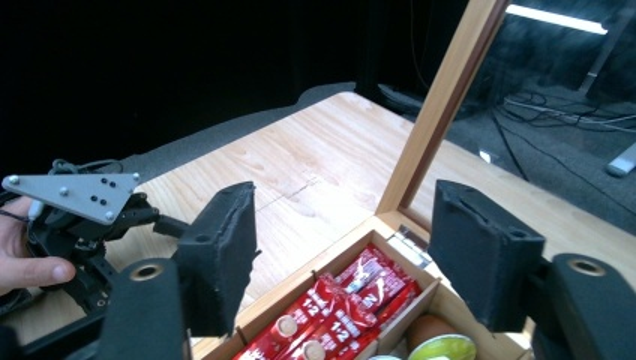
If you measured straight from point (336,285) to point (374,24) with a ruler, what would you get? -> Somewhere around 138.3 centimeters.
How much more depth does point (374,24) have than point (323,117)? -> Roughly 84.5 centimeters.
Compare point (194,110) with point (336,285): which one is closer to the camera? -> Point (336,285), it seems.
More than 20 centimeters between the camera and point (255,201)? -> yes
